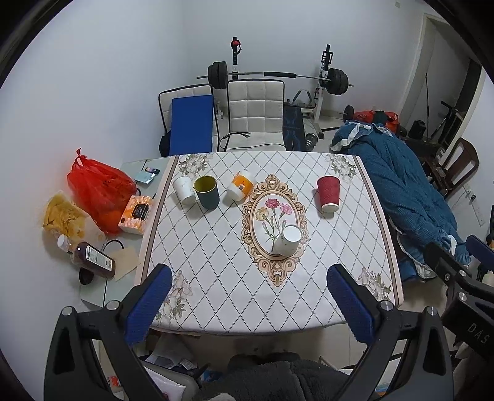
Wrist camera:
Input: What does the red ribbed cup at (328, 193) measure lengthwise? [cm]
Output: Roughly 12.6cm.
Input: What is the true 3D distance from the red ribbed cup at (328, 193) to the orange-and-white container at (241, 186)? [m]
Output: Roughly 0.290m.
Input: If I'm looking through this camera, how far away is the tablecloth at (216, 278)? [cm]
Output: Roughly 51.1cm.
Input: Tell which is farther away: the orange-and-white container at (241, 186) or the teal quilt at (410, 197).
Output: The teal quilt.
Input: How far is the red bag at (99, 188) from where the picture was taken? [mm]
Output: Roughly 502mm.
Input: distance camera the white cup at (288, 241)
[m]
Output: Roughly 0.481m.
